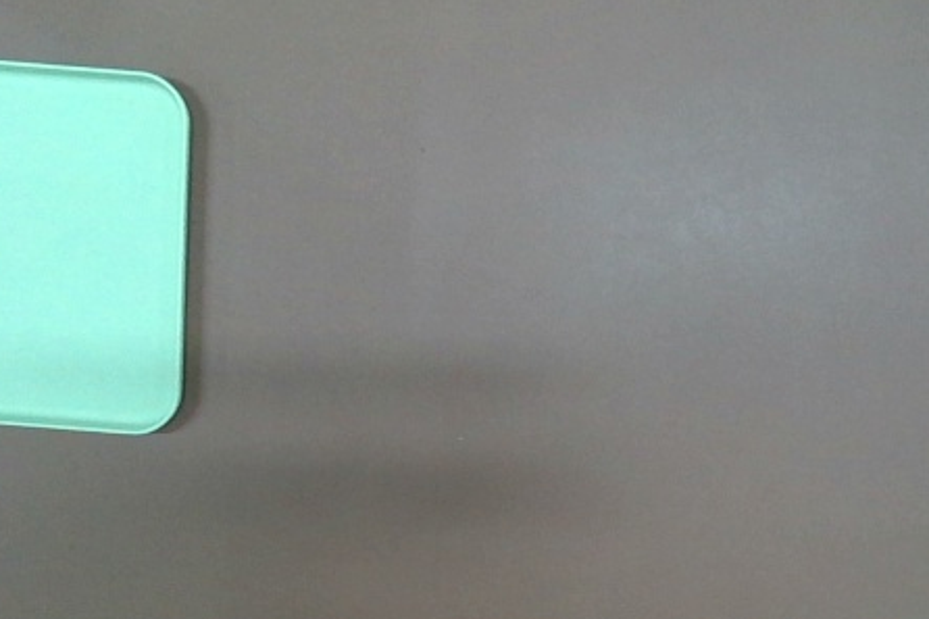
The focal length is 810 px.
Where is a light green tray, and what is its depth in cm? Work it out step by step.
Location: (42, 171)
Opposite edges: (36, 426), (46, 67)
Apparent size = sqrt((46 - 36)**2 + (426 - 67)**2) = 359 px
Actual size ~ 26.6 cm
Distance = focal length * actual size / apparent size = 810 * 26.6 / 359 = 60.0 cm
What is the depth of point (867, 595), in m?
0.623
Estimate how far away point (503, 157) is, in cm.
59.0
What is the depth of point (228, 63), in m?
0.583
